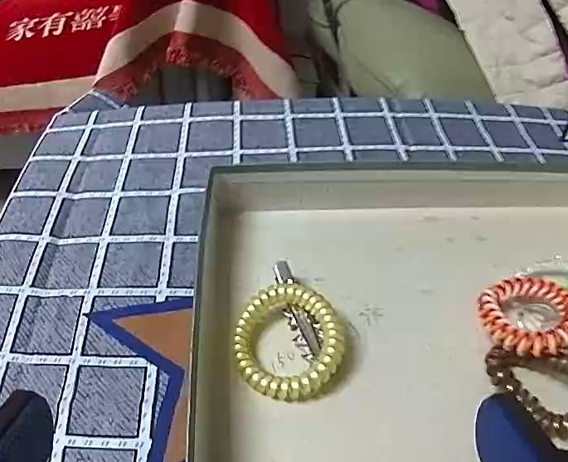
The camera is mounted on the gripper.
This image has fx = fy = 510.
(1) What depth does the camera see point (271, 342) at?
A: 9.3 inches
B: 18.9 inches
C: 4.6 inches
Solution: A
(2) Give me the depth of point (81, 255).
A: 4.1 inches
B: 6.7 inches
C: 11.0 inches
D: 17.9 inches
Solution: C
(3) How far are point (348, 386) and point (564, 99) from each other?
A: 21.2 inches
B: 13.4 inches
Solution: A
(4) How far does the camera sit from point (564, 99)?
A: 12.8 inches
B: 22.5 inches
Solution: B
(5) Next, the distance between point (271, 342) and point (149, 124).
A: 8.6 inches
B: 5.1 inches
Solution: A
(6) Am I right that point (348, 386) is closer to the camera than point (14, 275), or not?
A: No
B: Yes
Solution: B
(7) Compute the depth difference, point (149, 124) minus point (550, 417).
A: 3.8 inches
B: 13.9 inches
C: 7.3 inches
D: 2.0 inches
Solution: C
